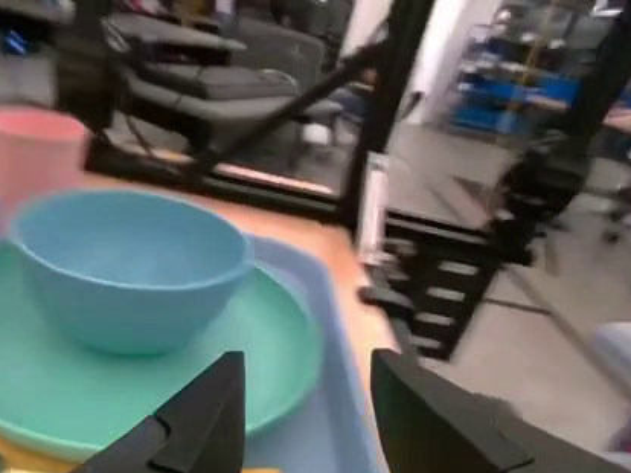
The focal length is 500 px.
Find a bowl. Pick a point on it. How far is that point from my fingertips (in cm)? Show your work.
Where the fingertips would meet: at (304, 366), depth ≈ 11.0 cm
Bowl: at (130, 266), depth ≈ 37.5 cm
Forward = object depth − fingertip depth = 37.5 − 11.0 = 26.5 cm
Right of the fingertips ≈ -10.7 cm
Down from the fingertips ≈ -3.0 cm
Distance = √(forward² + right² + down²) = √(26.5² + (-10.7)² + (-3.0)²) = 28.7 cm
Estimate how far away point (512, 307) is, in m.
2.74
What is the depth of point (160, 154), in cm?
68.5
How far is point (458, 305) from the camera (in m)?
0.73
